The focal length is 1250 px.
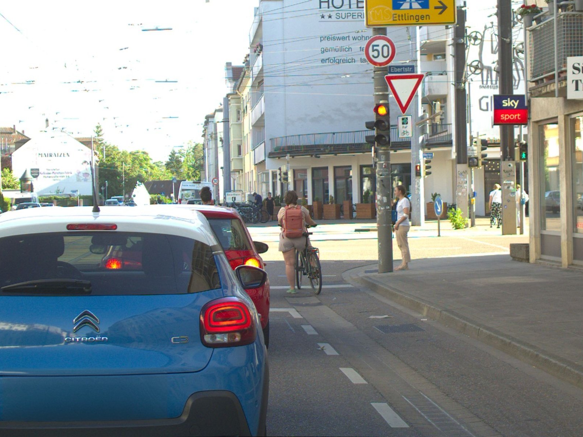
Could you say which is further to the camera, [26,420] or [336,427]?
[336,427]

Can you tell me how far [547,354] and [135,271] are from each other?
244 inches

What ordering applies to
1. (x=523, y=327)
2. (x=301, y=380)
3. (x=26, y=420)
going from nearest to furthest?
(x=26, y=420)
(x=301, y=380)
(x=523, y=327)

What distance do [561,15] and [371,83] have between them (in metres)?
53.0

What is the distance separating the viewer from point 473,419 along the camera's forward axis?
8.79 m

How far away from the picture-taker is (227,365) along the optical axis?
5.69 m

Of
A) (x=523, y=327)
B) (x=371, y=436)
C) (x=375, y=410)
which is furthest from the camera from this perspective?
(x=523, y=327)

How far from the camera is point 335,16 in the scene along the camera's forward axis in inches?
2914

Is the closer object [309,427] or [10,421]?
[10,421]

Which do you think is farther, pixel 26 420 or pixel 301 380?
pixel 301 380

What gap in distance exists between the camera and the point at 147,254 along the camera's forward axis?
5.80 meters

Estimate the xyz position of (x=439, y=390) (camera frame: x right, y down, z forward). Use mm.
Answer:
(1190, 1369, 10033)

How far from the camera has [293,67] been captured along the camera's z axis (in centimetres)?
7405

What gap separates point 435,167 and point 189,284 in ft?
174

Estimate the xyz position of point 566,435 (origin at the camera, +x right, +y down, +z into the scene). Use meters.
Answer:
(1.74, 1.37, 7.96)

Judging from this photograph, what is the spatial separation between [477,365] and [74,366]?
6.32m

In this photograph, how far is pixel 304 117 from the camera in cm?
7387

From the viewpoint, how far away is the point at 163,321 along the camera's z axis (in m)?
5.65

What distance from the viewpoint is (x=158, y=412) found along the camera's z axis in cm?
555

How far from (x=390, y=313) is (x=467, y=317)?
2.28 m

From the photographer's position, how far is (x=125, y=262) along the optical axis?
18.7ft

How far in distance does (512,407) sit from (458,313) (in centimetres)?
561

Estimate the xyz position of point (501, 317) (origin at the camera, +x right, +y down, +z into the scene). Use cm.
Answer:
(239, 112, 1425)
